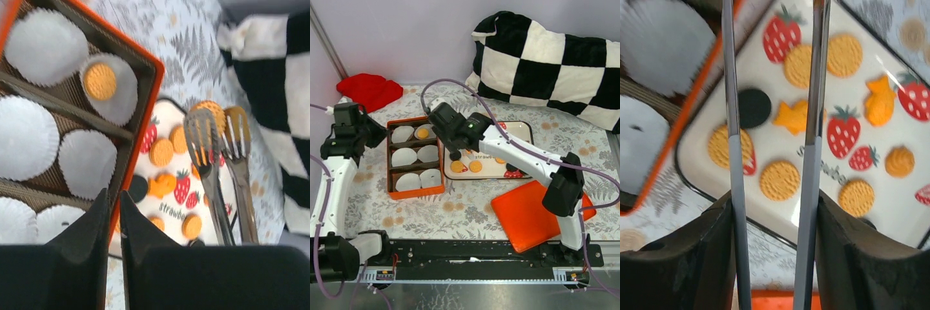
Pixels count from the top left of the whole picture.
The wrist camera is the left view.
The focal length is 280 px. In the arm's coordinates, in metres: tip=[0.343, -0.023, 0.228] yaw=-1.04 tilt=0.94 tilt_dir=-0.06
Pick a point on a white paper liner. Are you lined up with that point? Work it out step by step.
White paper liner: pixel (13, 137)
Spot straight below the gripper: (5, 154)
Offset right in the picture: about 0.011 m
Offset up in the picture: about 0.019 m
Picture right, in the arm's axes = (cos(yaw), sin(yaw)) = (cos(-1.04), sin(-1.04)) = (0.506, -0.862)
Picture up, in the arm's axes = (-sin(yaw), cos(yaw)) = (0.862, 0.506)
Move = offset right * picture right + offset up * picture up = 0.011 * (0.506, -0.862) + 0.019 * (0.862, 0.506) = (0.022, 0.000) m
Target = tip + move = (0.343, -0.023) + (0.022, 0.000) = (0.365, -0.023) m
Distance to move = sqrt(0.022^2 + 0.000^2) = 0.022 m
Lined up (within 0.02 m)? 0.022 >= 0.02, so no
